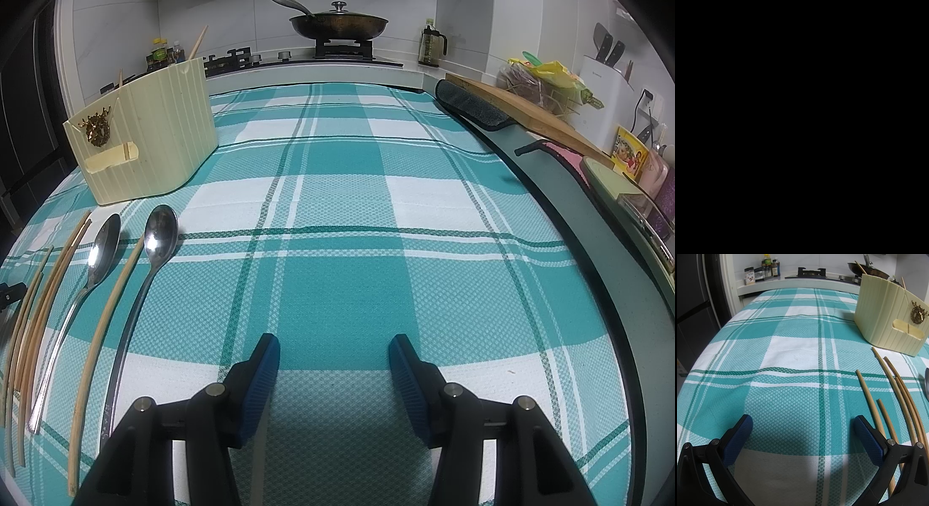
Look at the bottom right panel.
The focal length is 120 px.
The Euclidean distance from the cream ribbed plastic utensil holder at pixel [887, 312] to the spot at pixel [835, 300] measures 28.8 centimeters.
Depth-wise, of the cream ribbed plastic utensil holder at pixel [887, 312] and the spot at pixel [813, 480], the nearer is the spot at pixel [813, 480].
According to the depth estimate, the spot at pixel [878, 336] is 16.9 centimeters from the camera.
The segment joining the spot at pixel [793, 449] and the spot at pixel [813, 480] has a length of 3.4 centimeters.
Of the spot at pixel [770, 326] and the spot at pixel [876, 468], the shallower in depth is the spot at pixel [876, 468].
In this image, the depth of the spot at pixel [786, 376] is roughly 13.8 centimeters.
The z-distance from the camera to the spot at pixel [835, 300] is 35.1 centimeters.
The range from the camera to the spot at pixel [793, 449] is 9.2 centimeters.
